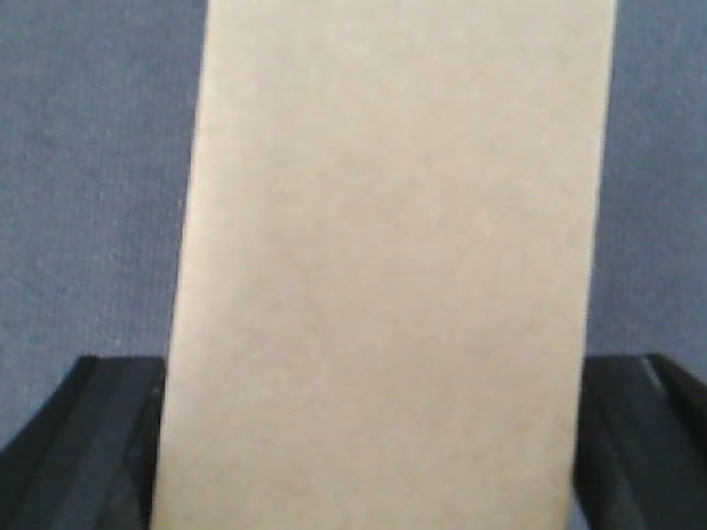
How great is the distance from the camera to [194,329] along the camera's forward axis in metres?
0.092

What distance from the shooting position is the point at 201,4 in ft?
0.812

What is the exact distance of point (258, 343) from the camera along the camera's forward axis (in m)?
0.091

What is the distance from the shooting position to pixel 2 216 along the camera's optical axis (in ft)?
0.817

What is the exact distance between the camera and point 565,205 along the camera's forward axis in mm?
91

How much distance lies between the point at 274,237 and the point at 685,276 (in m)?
0.200

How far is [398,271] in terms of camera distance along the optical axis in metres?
0.090

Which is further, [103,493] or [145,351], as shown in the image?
[145,351]

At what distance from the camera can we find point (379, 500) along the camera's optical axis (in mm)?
91

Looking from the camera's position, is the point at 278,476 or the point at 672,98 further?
the point at 672,98

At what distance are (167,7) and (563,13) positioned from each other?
0.611 feet

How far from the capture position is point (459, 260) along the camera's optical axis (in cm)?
9.1

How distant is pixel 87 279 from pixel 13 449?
0.558 ft

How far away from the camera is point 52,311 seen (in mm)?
250

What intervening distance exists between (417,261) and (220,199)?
0.078 ft

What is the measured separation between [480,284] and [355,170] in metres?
0.019

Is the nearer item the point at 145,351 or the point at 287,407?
the point at 287,407

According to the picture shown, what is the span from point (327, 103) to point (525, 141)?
23 mm

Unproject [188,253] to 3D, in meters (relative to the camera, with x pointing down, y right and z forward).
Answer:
(-0.001, -0.019, 0.092)

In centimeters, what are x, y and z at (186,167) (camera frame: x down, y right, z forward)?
(-3.1, -5.3, 24.9)

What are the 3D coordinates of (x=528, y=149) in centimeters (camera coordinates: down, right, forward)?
(-1.3, 2.0, 9.0)
